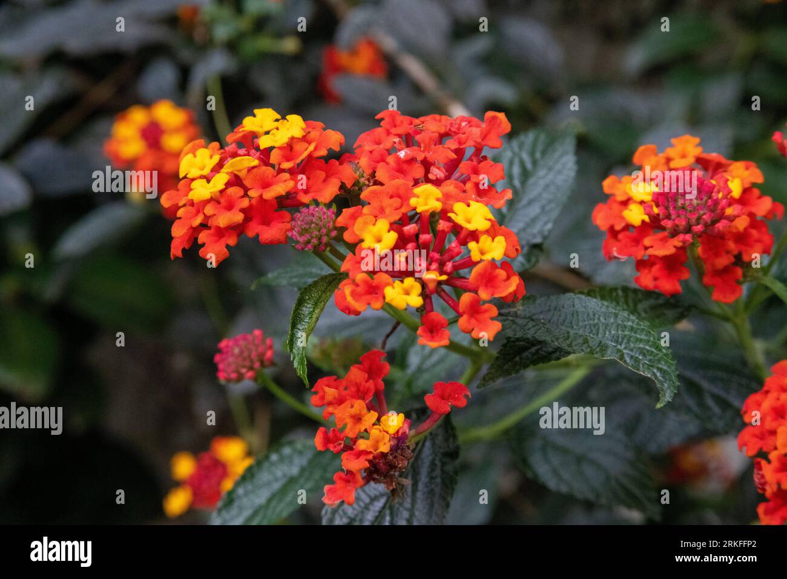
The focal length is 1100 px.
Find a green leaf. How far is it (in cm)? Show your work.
Pixel: (593, 335)
Endpoints: (500, 309), (674, 363)
Size in the image = sqrt((674 - 500)^2 + (363 - 309)^2) = 182 px
Actual size ≈ 2.9 cm
Distance = focal length * actual size / size in the image = 1100 * 2.9 / 182 = 17.5 cm
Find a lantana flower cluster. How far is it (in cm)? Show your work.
Pixel: (429, 224)
Endpoints: (424, 117), (436, 346)
Size in the image = sqrt((436 - 424)^2 + (346 - 117)^2) = 229 px
Actual size ≈ 3.6 cm
Distance = focal length * actual size / size in the image = 1100 * 3.6 / 229 = 17.3 cm
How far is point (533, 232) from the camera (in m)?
0.206
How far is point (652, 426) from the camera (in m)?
0.244
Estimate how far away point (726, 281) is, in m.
0.193
